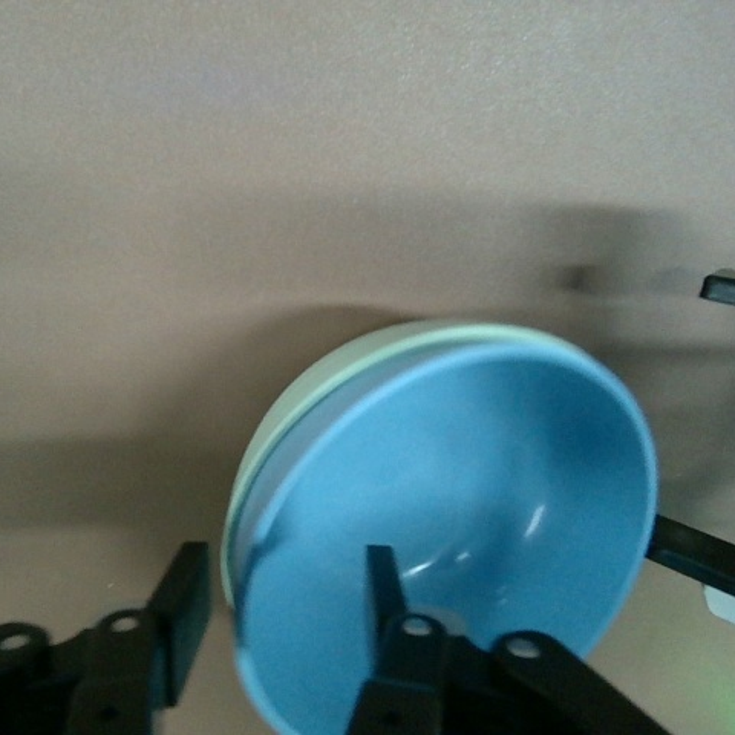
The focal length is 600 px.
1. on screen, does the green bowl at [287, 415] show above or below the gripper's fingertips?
above
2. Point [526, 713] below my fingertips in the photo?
yes
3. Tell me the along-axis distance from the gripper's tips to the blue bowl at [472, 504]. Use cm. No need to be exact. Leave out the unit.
6
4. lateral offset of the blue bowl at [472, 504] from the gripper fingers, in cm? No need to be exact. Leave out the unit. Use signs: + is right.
7
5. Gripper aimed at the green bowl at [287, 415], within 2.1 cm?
no
